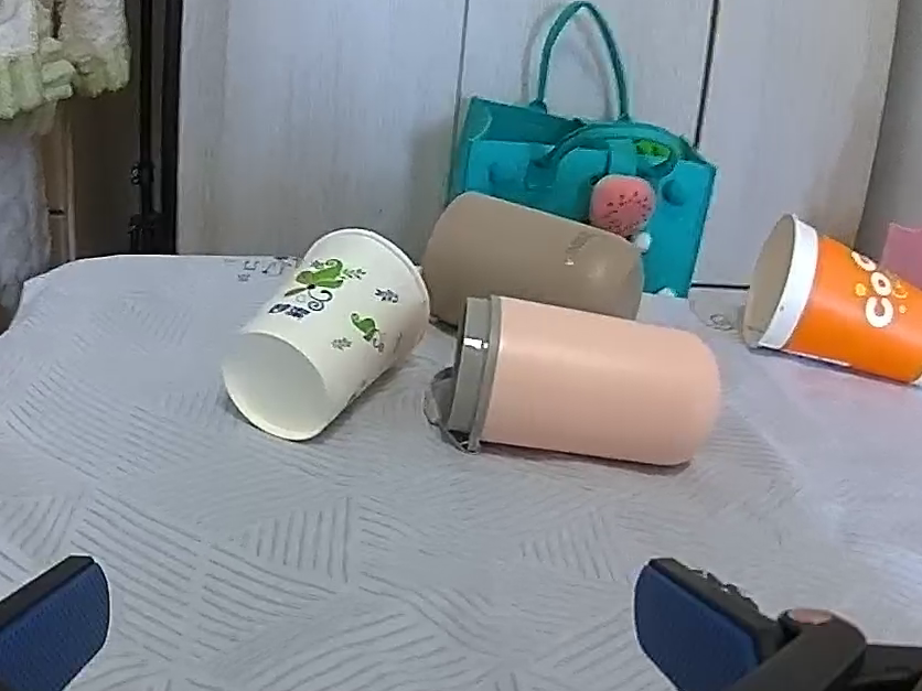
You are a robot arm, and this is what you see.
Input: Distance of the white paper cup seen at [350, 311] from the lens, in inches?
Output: Approximately 13.2 in.
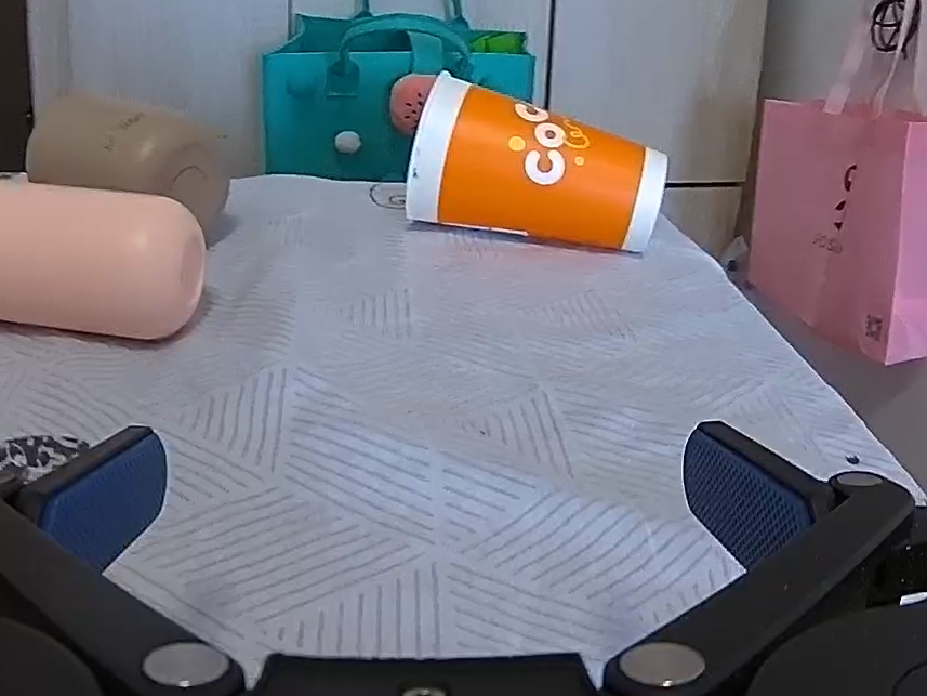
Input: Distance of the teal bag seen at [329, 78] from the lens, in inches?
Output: Approximately 32.7 in.
